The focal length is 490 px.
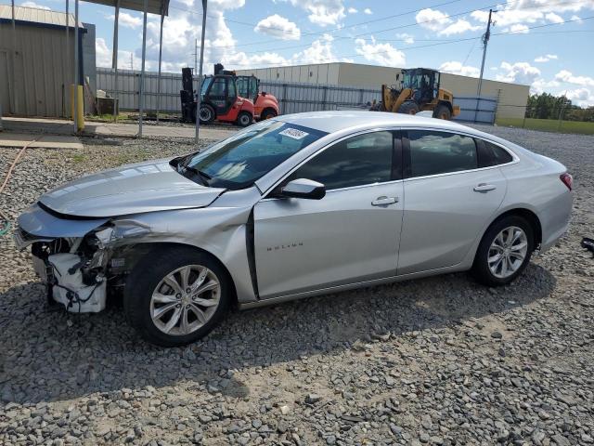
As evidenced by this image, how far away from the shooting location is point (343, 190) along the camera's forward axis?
368 centimetres

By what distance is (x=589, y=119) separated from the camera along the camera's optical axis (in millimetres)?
44531

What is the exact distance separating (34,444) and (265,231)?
5.84 ft

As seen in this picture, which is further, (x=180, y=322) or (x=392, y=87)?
(x=392, y=87)

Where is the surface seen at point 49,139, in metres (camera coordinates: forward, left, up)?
(11.72, 5.97, 2.00)

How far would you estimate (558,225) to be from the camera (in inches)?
187

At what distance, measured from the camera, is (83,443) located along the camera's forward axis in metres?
2.47

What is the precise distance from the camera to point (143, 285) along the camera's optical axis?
308cm

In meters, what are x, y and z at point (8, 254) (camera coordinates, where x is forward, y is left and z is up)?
(4.61, 2.73, -0.30)

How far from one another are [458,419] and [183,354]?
178 cm

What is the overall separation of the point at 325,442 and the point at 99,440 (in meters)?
1.17

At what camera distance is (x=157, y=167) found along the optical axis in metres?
4.20

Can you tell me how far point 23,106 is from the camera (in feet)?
56.5

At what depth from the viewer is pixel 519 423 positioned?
283 cm

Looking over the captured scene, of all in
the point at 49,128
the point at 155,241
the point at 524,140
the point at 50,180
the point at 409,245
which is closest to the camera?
the point at 155,241

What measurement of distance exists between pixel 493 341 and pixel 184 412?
7.76 ft

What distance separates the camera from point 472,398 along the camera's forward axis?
3029 mm

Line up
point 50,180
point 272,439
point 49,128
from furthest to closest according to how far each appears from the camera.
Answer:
point 49,128 → point 50,180 → point 272,439

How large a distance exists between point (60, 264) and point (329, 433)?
1984 millimetres

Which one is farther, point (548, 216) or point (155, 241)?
point (548, 216)

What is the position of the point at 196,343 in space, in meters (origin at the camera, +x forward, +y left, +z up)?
(3.41, 0.71, -0.84)

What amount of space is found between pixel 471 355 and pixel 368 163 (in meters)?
1.63

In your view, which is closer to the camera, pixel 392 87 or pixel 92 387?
pixel 92 387
